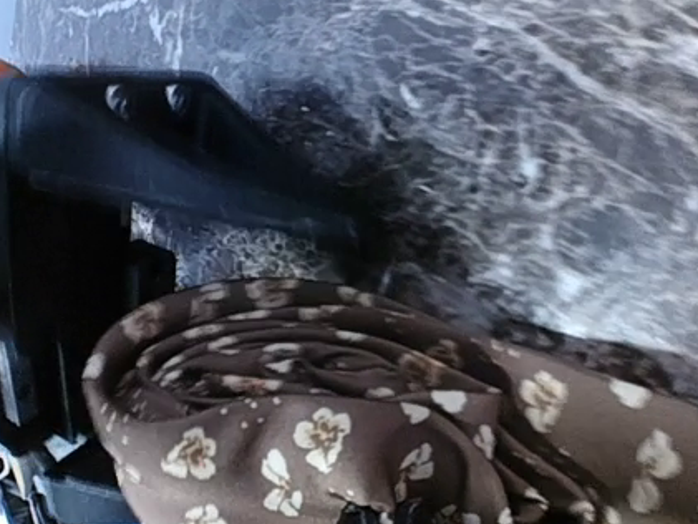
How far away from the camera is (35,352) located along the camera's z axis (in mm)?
132

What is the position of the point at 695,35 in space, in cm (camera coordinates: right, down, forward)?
(5.0, -3.3, 6.7)

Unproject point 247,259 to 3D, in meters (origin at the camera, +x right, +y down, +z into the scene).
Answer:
(-0.030, -0.001, 0.165)

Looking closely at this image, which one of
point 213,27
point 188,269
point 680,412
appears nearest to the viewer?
point 680,412

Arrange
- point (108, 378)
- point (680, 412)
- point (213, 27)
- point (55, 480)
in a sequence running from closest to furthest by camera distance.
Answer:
1. point (680, 412)
2. point (108, 378)
3. point (55, 480)
4. point (213, 27)

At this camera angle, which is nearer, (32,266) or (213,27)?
(32,266)

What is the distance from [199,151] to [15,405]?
0.319 ft

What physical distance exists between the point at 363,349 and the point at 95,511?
98 mm

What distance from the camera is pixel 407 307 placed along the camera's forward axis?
0.119 m

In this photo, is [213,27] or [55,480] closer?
[55,480]

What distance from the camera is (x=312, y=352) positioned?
0.107 meters

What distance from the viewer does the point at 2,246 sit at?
11.6 centimetres

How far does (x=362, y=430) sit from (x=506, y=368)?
0.088 ft

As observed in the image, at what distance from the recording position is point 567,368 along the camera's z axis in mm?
85

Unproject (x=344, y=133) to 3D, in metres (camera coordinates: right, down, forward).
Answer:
(-0.001, -0.029, 0.127)

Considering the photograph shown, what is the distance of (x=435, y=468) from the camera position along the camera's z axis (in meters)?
0.086

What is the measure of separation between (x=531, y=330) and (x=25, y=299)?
0.378 feet

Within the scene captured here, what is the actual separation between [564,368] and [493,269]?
0.078 ft

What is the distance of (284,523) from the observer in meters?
0.092

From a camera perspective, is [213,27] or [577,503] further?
[213,27]

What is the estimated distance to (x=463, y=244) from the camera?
10.6 centimetres

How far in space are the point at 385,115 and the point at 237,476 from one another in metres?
0.077

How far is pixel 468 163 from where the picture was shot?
0.103 metres
